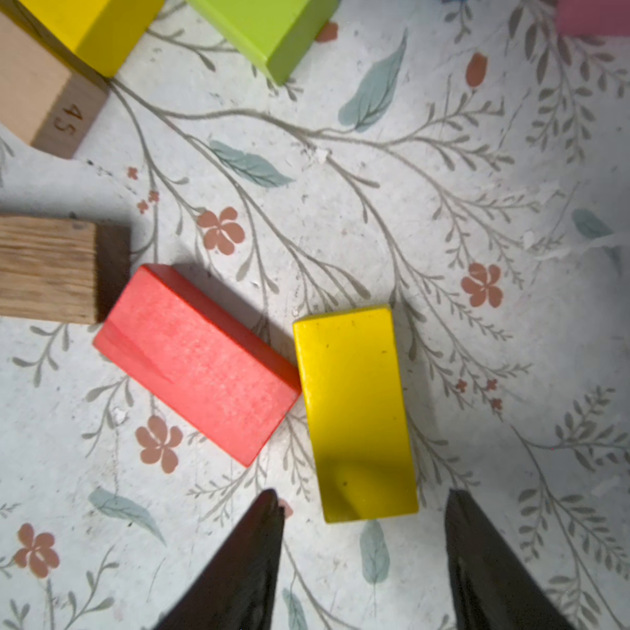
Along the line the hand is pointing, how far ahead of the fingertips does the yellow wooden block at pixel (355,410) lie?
0.020 meters

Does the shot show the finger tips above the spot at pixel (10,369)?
no

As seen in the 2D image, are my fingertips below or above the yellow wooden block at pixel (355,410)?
below

